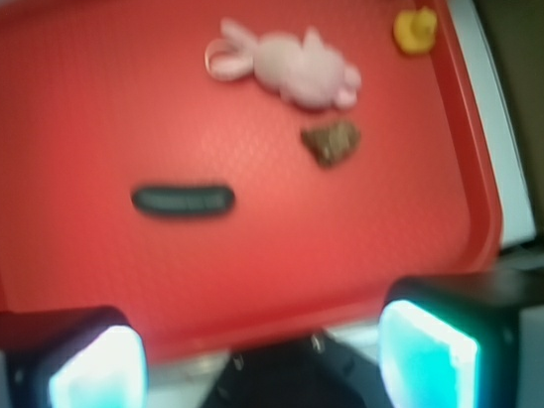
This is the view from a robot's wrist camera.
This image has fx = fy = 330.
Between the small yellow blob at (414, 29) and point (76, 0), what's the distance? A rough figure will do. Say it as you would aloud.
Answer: Twenty-seven centimetres.
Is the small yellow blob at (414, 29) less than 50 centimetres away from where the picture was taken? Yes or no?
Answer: Yes.
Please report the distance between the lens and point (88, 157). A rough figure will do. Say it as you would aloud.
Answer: Twenty-five centimetres.
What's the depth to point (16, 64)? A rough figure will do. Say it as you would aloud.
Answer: Twenty-five centimetres.
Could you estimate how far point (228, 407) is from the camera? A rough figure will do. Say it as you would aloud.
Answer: Twenty-three centimetres.
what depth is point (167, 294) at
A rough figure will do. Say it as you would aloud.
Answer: Twenty-five centimetres.
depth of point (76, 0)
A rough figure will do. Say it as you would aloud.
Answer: Twenty-five centimetres.
